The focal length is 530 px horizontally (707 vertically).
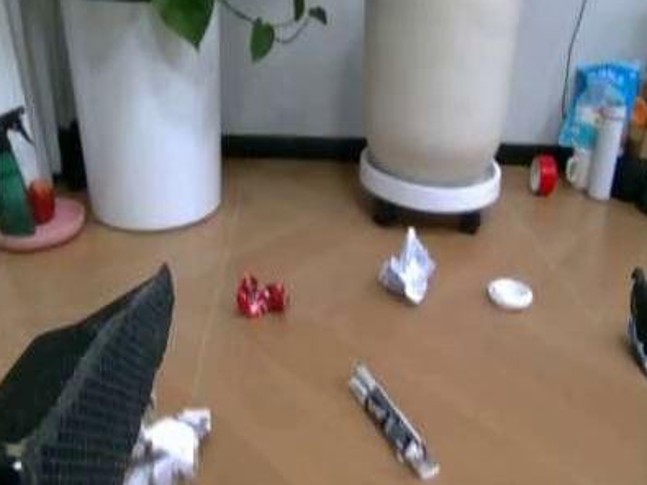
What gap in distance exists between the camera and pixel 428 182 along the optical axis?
1343 millimetres

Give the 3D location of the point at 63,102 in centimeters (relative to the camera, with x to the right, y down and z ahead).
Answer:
(-82.1, -32.9, 169.6)

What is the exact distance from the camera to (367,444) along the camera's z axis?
79.7 centimetres

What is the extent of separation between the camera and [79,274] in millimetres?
1173

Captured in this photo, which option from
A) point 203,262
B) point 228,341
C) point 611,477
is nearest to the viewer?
point 611,477

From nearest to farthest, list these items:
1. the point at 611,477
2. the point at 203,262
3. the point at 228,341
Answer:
the point at 611,477 → the point at 228,341 → the point at 203,262

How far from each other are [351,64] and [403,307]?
2.827 ft

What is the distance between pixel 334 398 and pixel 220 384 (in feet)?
0.652

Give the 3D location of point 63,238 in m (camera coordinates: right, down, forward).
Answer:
(-0.624, -0.006, 1.276)

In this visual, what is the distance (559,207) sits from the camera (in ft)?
5.125

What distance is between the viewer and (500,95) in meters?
1.306

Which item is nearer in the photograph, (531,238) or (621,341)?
(621,341)

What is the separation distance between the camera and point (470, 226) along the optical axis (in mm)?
1398

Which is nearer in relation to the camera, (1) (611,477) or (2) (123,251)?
(1) (611,477)

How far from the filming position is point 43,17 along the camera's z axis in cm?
149.3

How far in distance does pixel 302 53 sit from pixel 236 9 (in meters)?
0.230

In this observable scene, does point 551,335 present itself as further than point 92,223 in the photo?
No

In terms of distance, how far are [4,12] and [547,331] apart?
1338 millimetres

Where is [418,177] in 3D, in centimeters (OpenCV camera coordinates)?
(24.3, -12.3, 134.5)

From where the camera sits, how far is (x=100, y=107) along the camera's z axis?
1265 mm

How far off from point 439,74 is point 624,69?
32.97 inches

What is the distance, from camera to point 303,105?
1802 mm

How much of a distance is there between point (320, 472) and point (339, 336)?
0.294 meters
